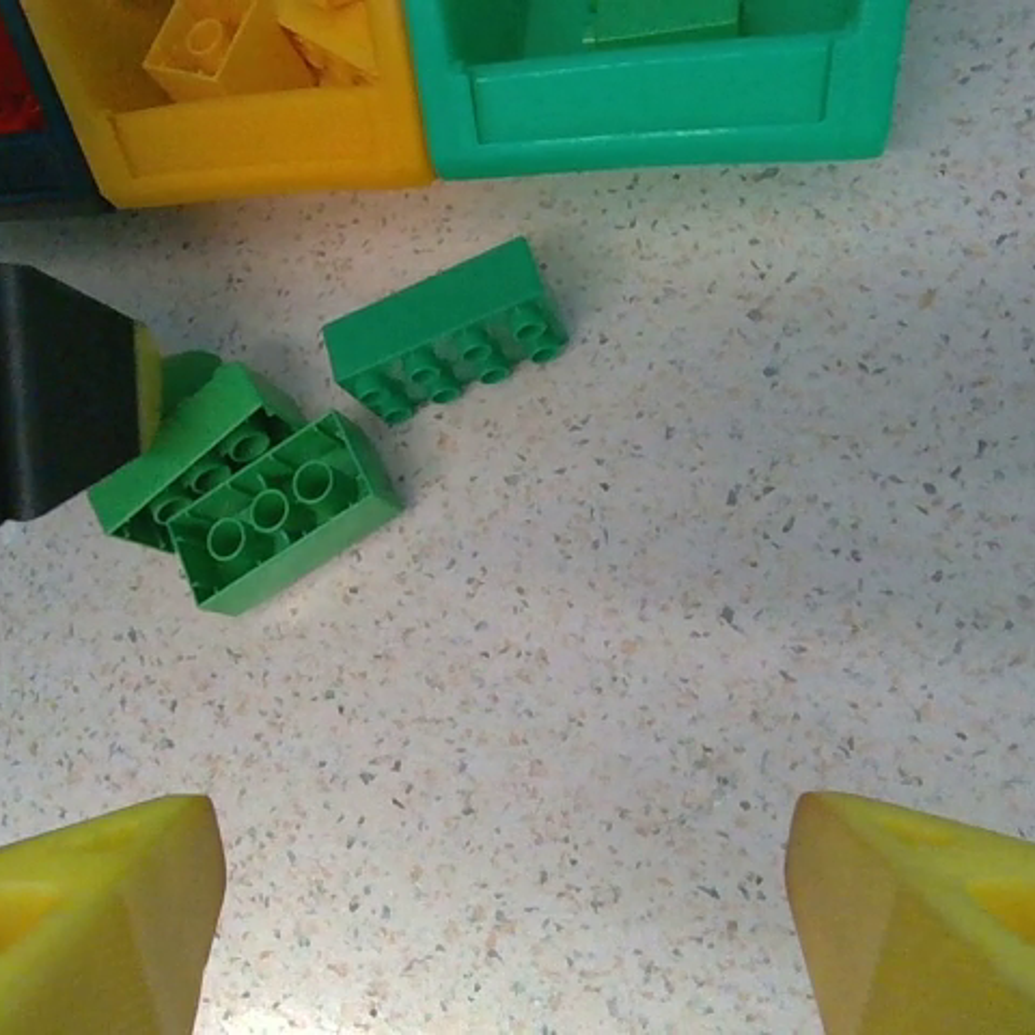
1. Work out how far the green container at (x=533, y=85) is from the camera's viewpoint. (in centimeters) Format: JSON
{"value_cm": 22.2}
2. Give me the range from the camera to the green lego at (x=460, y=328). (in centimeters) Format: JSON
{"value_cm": 22.9}
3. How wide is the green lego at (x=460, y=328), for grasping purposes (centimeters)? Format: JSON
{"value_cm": 3.3}
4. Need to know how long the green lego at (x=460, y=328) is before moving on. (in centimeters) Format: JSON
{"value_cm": 6.3}
